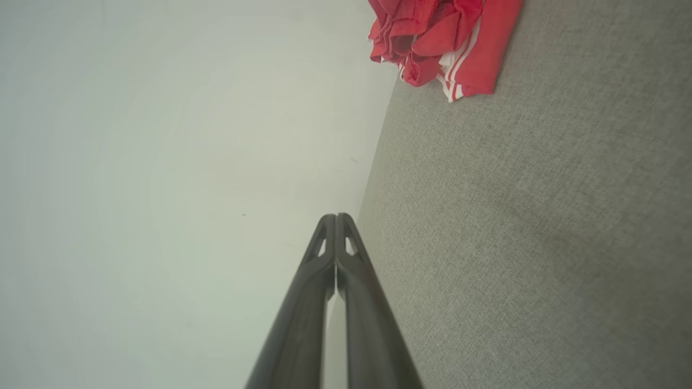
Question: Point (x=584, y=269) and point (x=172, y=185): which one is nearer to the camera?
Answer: point (x=584, y=269)

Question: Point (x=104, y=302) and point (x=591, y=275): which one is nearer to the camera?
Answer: point (x=591, y=275)

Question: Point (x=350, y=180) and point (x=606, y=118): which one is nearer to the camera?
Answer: point (x=606, y=118)

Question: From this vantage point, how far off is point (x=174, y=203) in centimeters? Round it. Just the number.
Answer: 64

